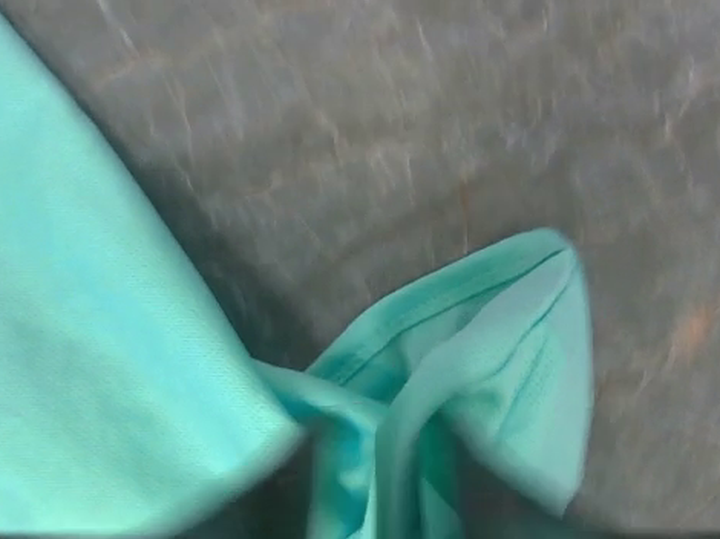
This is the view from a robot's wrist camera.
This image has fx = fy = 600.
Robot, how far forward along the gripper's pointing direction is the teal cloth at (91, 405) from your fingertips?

about 34 mm

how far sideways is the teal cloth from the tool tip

99 mm to the left

